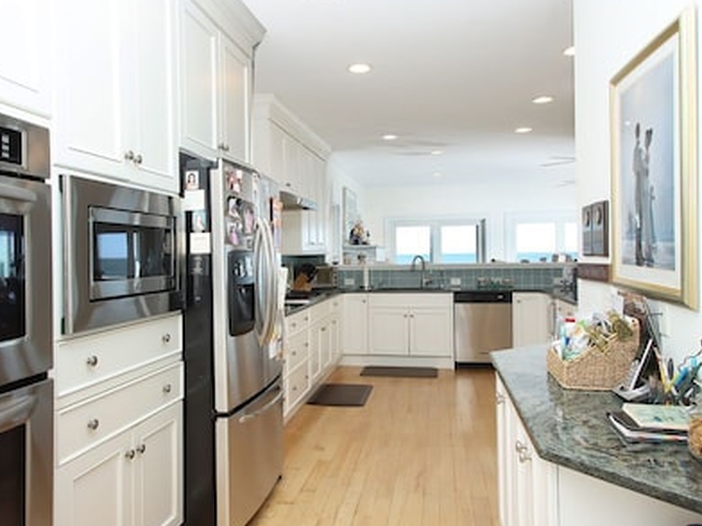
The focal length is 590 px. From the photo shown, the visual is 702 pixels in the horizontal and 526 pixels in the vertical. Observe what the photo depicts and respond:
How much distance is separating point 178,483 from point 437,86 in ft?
11.3

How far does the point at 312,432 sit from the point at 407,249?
768 cm

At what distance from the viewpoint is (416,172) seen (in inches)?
374

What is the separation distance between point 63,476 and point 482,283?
18.7 feet

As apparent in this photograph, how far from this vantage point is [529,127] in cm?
626

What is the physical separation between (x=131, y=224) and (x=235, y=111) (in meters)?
1.19

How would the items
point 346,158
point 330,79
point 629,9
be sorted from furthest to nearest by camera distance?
point 346,158, point 330,79, point 629,9

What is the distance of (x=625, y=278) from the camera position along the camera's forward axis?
217 centimetres

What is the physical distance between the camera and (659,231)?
1834 millimetres

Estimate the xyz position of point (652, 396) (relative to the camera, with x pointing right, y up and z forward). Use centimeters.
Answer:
(83, -37, 175)

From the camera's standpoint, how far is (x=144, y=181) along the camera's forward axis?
204 centimetres

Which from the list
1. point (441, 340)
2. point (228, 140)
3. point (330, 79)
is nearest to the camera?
point (228, 140)

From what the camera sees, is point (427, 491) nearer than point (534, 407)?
No

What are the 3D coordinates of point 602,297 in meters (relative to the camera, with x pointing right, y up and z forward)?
(1.03, -0.14, 2.58)

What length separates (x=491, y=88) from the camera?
185 inches

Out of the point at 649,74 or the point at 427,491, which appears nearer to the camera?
the point at 649,74

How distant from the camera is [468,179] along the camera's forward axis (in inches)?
419

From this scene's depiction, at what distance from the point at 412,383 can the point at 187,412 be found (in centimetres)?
358

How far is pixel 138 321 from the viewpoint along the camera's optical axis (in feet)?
6.63

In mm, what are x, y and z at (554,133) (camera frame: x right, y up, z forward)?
(2136, 1386, 6559)

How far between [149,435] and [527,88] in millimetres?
3884

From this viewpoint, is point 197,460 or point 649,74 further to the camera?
point 197,460

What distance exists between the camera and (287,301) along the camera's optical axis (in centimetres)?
519
